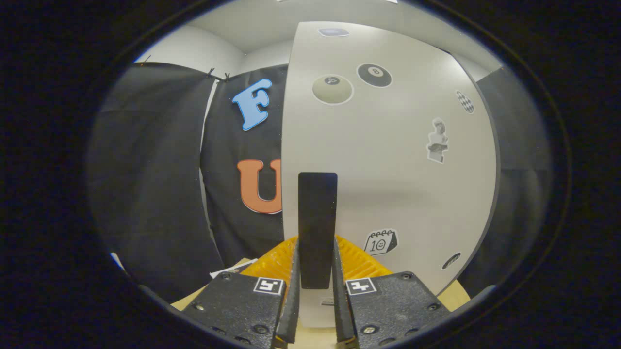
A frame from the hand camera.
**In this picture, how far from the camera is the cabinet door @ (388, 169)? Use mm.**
The depth is 166 mm.

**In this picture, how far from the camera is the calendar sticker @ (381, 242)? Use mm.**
The depth is 173 mm.

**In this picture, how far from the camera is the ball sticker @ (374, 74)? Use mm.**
The depth is 154 mm.

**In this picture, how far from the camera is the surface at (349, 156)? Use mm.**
The depth is 164 mm.

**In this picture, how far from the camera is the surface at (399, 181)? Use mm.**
The depth is 167 mm.

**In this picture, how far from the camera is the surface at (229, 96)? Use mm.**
The depth is 843 mm.

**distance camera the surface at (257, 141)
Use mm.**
I'd say 840 mm.

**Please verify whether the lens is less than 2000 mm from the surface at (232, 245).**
yes

